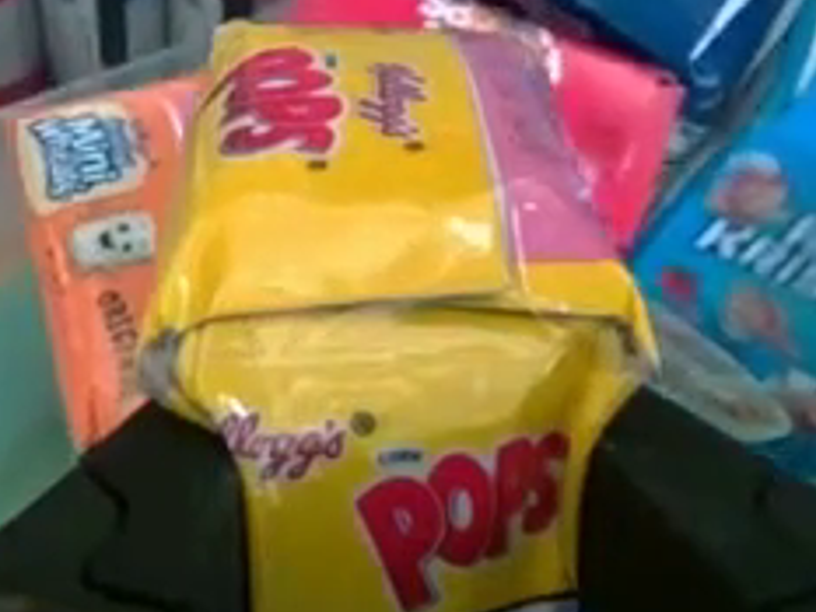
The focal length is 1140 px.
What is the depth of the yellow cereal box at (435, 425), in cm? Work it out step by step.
Real span ≈ 2.9 cm
Edge pixels: (191, 416), (597, 431)
Span in pixels = √((597 − 191)² + (431 − 416)²) = 406 px
Distance from the camera = focal length × real span ÷ span in pixels = 1140 × 2.9 ÷ 406 = 8.1 cm
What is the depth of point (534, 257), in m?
0.085
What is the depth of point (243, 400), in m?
0.081
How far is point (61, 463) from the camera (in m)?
0.291
